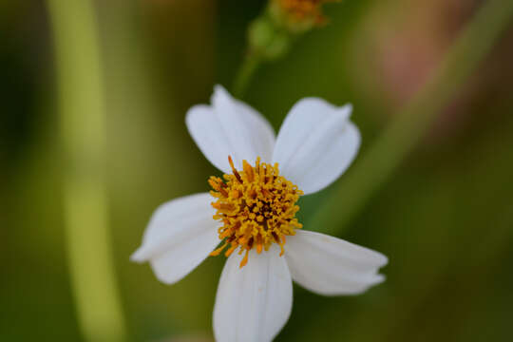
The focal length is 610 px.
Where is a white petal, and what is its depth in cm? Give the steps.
Location: (332, 264)
Endpoints: (285, 253), (384, 277)
Span in pixels = √((384 − 285)² + (277 − 253)²) = 102 px
True span ≈ 1.0 cm
Depth = focal length × true span / span in pixels = 610 × 1.0 / 102 = 6.0 cm
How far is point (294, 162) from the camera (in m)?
0.068
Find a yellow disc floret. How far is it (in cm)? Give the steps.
Location: (255, 208)
Endpoints: (242, 266), (264, 162)
Span in pixels = √((264 − 242)² + (266 − 162)²) = 106 px
True span ≈ 1.1 cm
Depth = focal length × true span / span in pixels = 610 × 1.1 / 106 = 6.3 cm
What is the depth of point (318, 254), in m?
0.063
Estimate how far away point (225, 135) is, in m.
0.070
